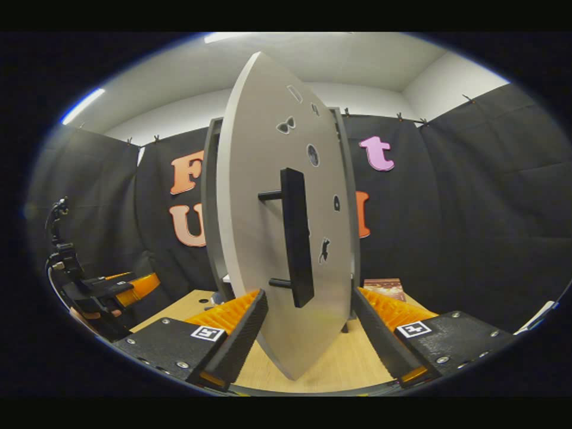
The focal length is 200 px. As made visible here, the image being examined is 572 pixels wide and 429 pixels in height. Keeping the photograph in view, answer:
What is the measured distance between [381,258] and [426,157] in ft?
3.065

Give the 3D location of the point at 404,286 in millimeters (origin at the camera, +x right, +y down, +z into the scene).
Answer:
(840, 586, 1077)

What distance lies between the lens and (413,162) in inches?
43.70

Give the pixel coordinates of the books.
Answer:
(384, 288)

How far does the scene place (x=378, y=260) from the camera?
1.123m

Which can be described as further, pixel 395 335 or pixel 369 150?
pixel 369 150

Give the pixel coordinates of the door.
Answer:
(286, 226)

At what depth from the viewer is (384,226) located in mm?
1129

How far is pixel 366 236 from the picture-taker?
44.93 inches

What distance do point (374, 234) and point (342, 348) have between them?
2.784ft

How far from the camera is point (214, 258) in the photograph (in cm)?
56.3

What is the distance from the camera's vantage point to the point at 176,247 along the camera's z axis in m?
1.024

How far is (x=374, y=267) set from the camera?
1.124 metres

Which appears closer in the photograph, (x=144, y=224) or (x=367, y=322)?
(x=367, y=322)

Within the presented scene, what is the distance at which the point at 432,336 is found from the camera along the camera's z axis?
0.045m

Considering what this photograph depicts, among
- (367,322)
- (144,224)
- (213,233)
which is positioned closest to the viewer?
(367,322)

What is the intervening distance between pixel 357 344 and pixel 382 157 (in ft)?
4.141

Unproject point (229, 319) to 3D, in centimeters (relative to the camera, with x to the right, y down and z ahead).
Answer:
(-3.5, 6.9, 9.2)

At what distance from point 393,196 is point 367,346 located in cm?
104.3
